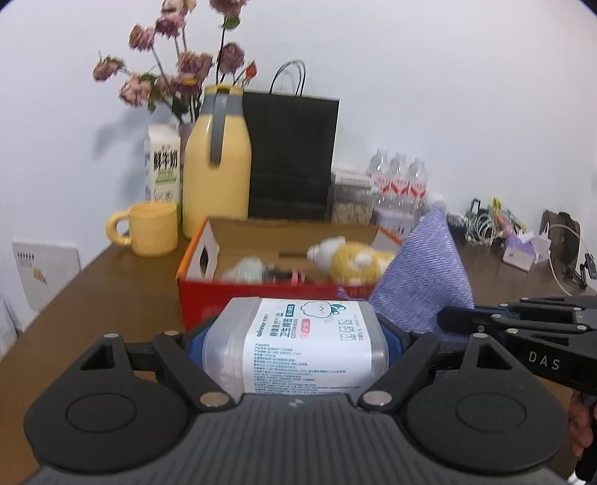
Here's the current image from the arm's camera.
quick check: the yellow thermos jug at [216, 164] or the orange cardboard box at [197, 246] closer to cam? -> Looks like the orange cardboard box.
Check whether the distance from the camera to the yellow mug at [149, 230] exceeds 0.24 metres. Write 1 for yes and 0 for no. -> 1
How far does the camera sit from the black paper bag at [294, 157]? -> About 63.3 centimetres.
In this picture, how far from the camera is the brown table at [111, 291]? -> The camera is 33.3 centimetres from the brown table at [111, 291].
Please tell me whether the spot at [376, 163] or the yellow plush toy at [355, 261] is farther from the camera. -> The spot at [376, 163], it's more distant.
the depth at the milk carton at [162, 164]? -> It's about 54.6 centimetres away.
